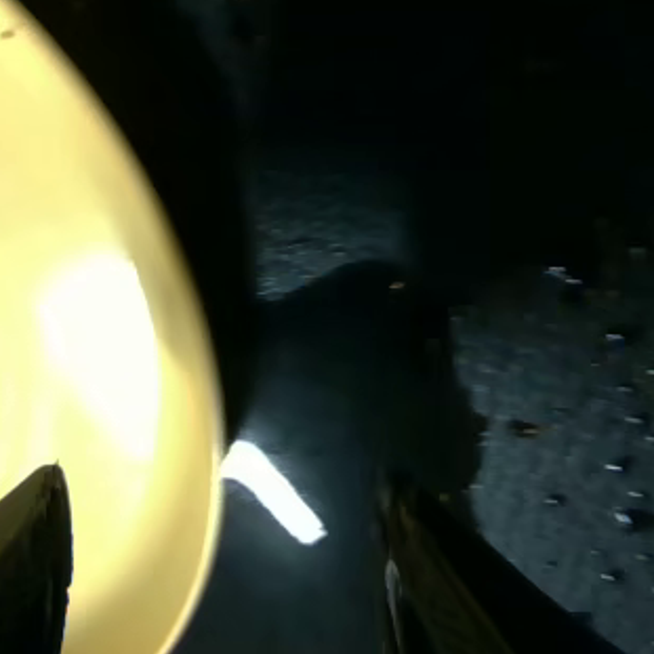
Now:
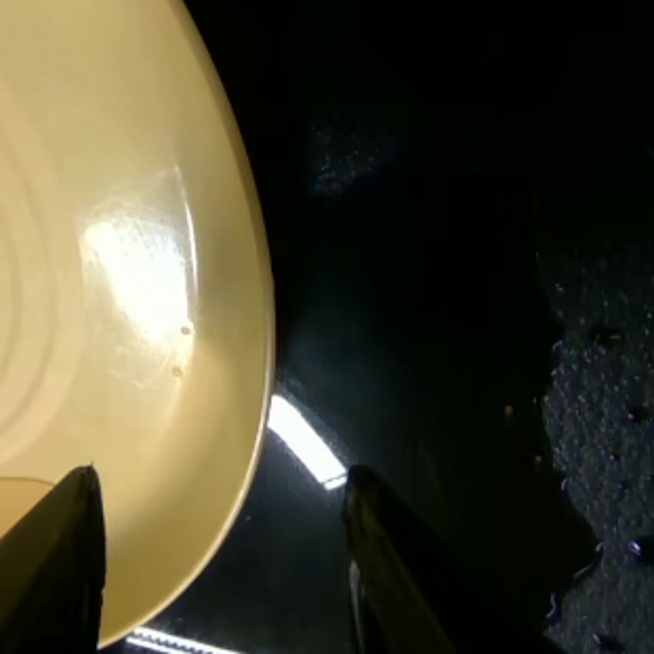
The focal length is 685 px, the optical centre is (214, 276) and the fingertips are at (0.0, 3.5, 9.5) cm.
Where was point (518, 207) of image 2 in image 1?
[438, 317]
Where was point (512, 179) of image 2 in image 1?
[431, 293]
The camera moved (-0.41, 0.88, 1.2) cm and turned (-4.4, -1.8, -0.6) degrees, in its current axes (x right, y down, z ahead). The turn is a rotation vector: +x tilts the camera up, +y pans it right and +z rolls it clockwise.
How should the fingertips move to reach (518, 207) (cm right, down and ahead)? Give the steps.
Same point in image 1: (438, 317)
Lens distortion: small
With the camera's turn undone = (438, 317) rotated by (4.4, 1.8, 0.6) degrees = (461, 267)
Disparity in y = 267 - 207 = 60 px
Pixels from centre = 267 - 276 = -9 px
Depth = (focal length * move down - pixels from centre * move ahead) / disparity = (685 * 0.88 - (-9) * 1.2) / 60 = (602.8 - (-10.8)) / 60 = 613.6 / 60 = 10.2 cm
Right of the camera = (x - centre x) * depth / focal length = (518 - 214) * 10.2 / 685 = 4.5 cm
Down from the camera = (y - centre y) * depth / focal length = (207 - 276) * 10.2 / 685 = -1.0 cm
Offset = (right, down, depth) - fingertips = (4.5, -1.0, 10.2) - (0.0, 3.5, 9.5) = (4.5, -4.5, 0.7) cm
Would the fingertips close on that exact spot? no
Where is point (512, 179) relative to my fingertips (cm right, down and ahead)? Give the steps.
Same point in image 1: (431, 293)
Lens distortion: small
With the camera's turn undone = (431, 293) rotated by (4.4, 1.8, 0.6) degrees = (455, 243)
Disparity in y = 243 - 179 = 64 px
Pixels from centre = 243 - 276 = -33 px
Depth = (focal length * move down - pixels from centre * move ahead) / disparity = (685 * 0.88 - (-33) * 1.2) / 64 = (602.8 - (-39.6)) / 64 = 642.4 / 64 = 10.0 cm
Right of the camera = (x - centre x) * depth / focal length = (512 - 214) * 10.0 / 685 = 4.4 cm
Down from the camera = (y - centre y) * depth / focal length = (179 - 276) * 10.0 / 685 = -1.4 cm
Offset = (right, down, depth) - fingertips = (4.4, -1.4, 10.0) - (0.0, 3.5, 9.5) = (4.4, -4.9, 0.5) cm
Would the fingertips close on that exact spot? no
